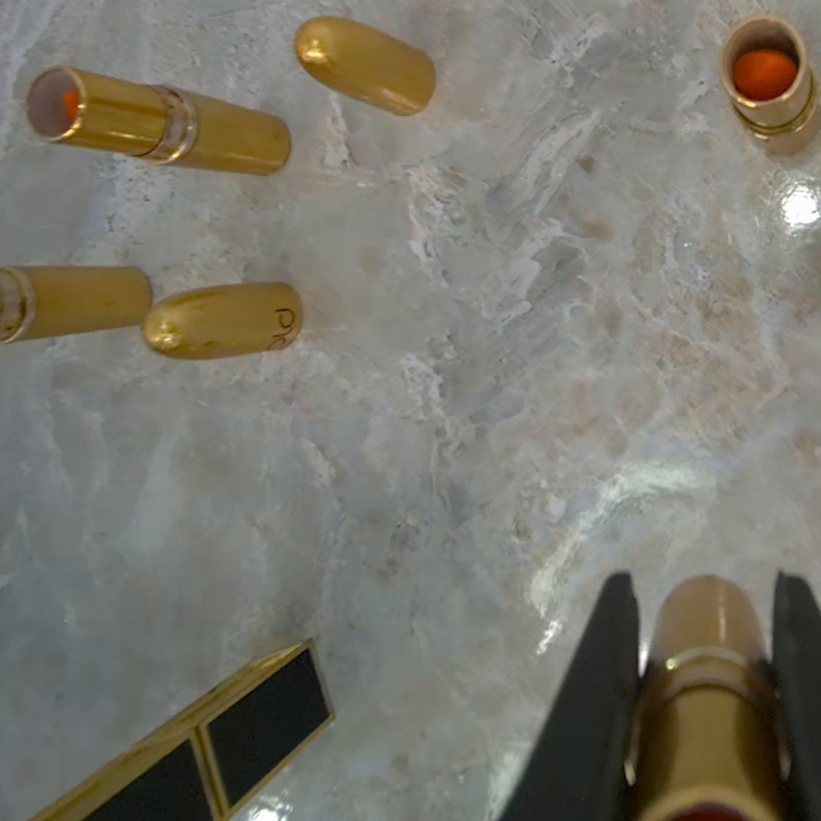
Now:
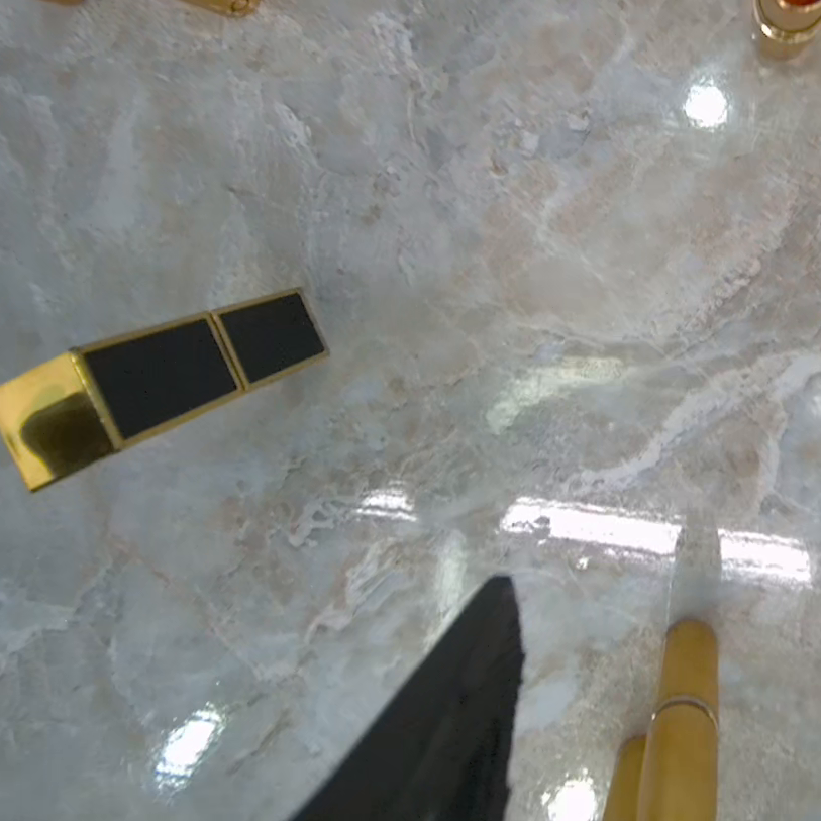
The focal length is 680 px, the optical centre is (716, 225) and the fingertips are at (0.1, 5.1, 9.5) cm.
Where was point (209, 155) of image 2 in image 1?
[238, 486]
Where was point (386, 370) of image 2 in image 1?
[391, 744]
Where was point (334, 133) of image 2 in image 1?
[358, 477]
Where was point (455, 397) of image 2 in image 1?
[460, 788]
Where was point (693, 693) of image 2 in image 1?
out of view
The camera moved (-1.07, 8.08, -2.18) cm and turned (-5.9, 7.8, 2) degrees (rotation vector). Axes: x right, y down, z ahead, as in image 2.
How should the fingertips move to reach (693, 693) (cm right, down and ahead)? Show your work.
In image 1: out of view, so can't triangulate
Estimated depth ≈ 18.9 cm
Right of the camera ≈ -0.6 cm
Down from the camera ≈ 12.2 cm
Offset = (right, down, depth) − fingertips = (-0.6, 12.2, 18.9) − (0.1, 5.1, 9.5) = (-0.7, 7.1, 9.4) cm
If I closed now, would that point be between the fingertips? no
